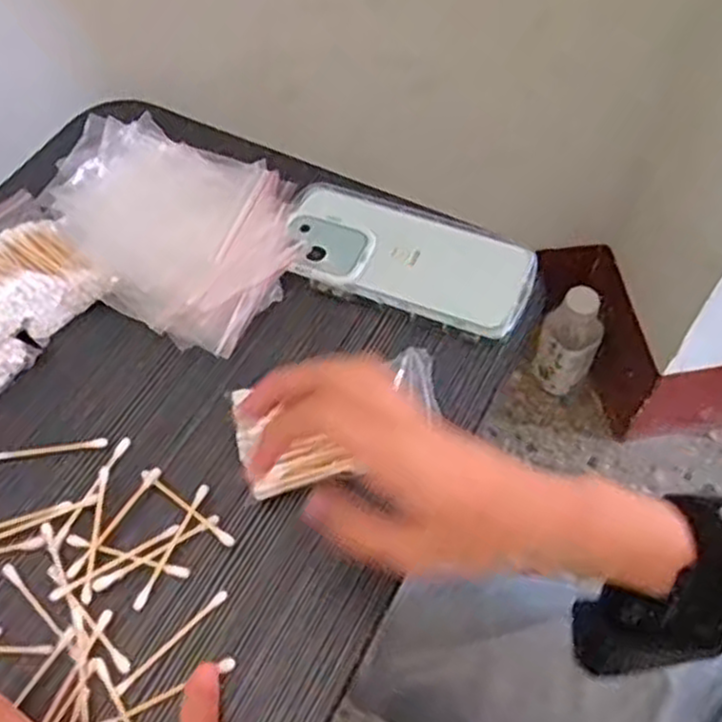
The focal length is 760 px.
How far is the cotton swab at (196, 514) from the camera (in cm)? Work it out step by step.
Edges: (157, 479), (231, 547)
True size across the view ~ 5.3 cm
Size in pixels = sqrt((231 - 157)**2 + (547 - 479)**2) = 100 px
Depth = focal length * true size / size in pixels = 760 * 5.3 / 100 = 40.3 cm
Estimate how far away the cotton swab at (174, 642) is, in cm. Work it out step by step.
Edges: (117, 691), (226, 592)
True size across the view ~ 7.4 cm
Size in pixels = sqrt((226 - 117)**2 + (691 - 592)**2) = 147 px
Depth = focal length * true size / size in pixels = 760 * 7.4 / 147 = 38.3 cm
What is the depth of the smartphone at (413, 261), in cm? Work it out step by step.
Edges: (289, 224), (528, 301)
True size across the view ~ 16.5 cm
Size in pixels = sqrt((528 - 289)**2 + (301 - 224)**2) = 251 px
Depth = focal length * true size / size in pixels = 760 * 16.5 / 251 = 50.0 cm
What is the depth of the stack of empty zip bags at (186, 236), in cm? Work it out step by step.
Edges: (57, 168), (280, 293)
True size across the view ~ 16.7 cm
Size in pixels = sqrt((280 - 57)**2 + (293 - 168)**2) = 256 px
Depth = focal length * true size / size in pixels = 760 * 16.7 / 256 = 49.6 cm
